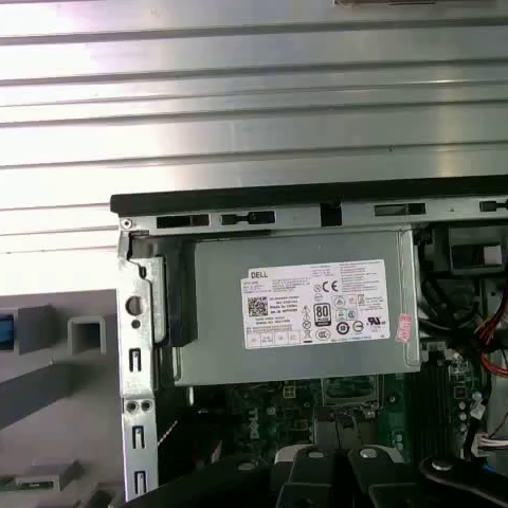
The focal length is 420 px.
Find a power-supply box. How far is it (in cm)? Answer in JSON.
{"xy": [298, 318], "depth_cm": 22.2}
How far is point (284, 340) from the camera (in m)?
0.222
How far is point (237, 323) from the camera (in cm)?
22.1
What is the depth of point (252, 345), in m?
0.221
